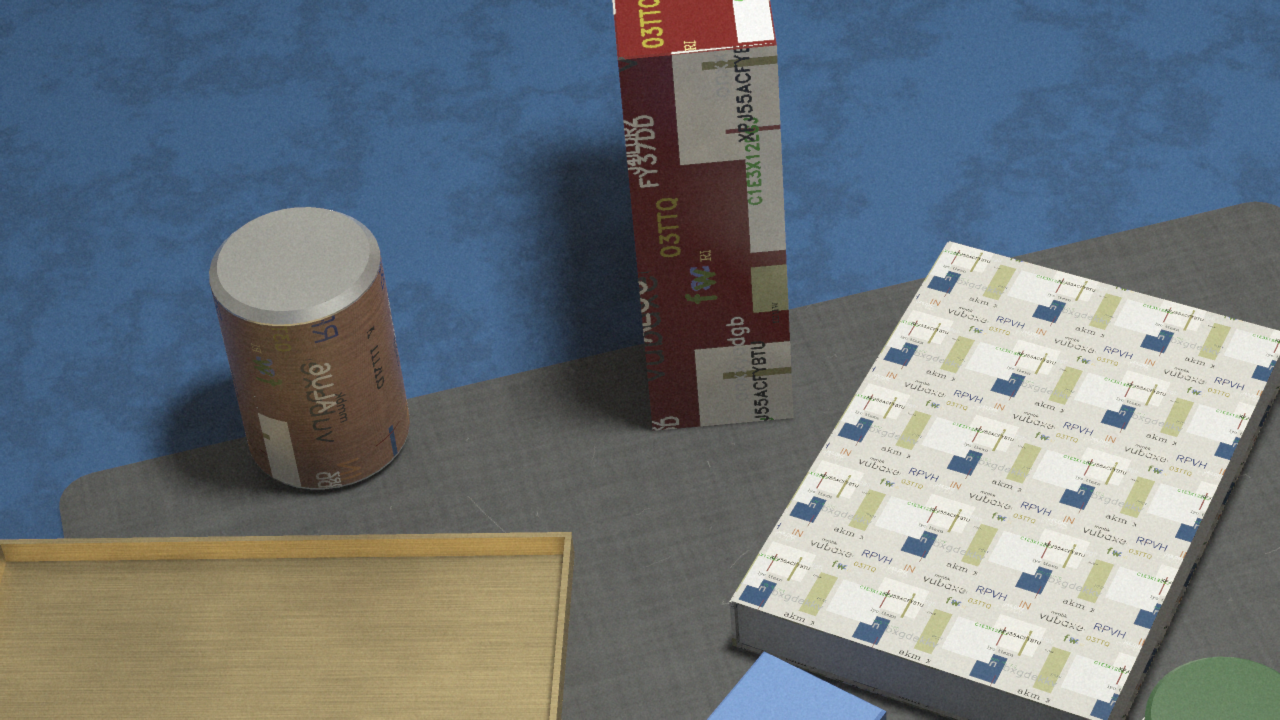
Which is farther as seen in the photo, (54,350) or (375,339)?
(54,350)

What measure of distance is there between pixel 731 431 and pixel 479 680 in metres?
0.18

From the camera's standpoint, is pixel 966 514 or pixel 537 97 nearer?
pixel 966 514

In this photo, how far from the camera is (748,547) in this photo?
1231 millimetres

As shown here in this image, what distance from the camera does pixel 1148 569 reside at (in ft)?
3.83

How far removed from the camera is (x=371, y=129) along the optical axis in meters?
1.45

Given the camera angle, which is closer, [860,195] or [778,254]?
[778,254]

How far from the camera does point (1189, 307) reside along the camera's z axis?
1276 millimetres

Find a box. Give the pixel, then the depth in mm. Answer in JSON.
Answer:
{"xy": [707, 207], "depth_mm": 1193}

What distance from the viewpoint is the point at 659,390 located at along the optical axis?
4.155 ft

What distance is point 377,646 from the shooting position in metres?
1.20

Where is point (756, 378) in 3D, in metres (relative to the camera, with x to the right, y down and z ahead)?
(0.052, 0.008, 1.265)

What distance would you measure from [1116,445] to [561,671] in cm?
25.8

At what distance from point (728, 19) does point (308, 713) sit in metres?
0.33

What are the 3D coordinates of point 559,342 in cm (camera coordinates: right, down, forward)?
(-3.8, -0.8, 133.2)

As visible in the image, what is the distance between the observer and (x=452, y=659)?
1193 mm

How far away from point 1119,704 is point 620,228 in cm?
37.8

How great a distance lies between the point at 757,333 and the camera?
4.086 ft
